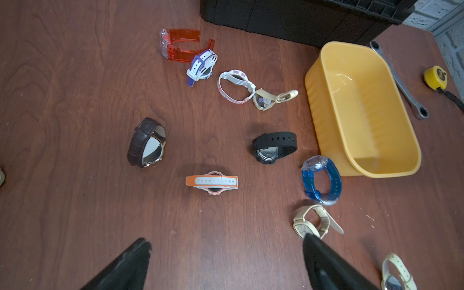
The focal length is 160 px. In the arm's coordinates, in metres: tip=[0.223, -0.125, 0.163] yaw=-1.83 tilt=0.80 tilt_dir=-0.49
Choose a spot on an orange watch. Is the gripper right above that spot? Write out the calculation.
Orange watch: at (212, 182)
Spot straight below the gripper: (204, 216)
Gap right in the image ≈ 0.005 m
Gap up in the image ≈ 0.044 m
Image right, in the arm's axes = (cos(yaw), sin(yaw)) = (cos(-1.83), sin(-1.83)) = (-0.256, -0.967)
Image up, in the arm's axes = (-sin(yaw), cos(yaw)) = (0.967, -0.256)
Move = gap right · image right + gap up · image up = 0.005 · (-0.256, -0.967) + 0.044 · (0.967, -0.256) = (0.041, -0.016) m
Goal = tip + move = (0.223, -0.125) + (0.041, -0.016) = (0.264, -0.141) m
Length of the move = √(0.041² + (-0.016)²) = 0.044 m
Lined up (within 0.02 m)? 0.044 ≥ 0.02, so no
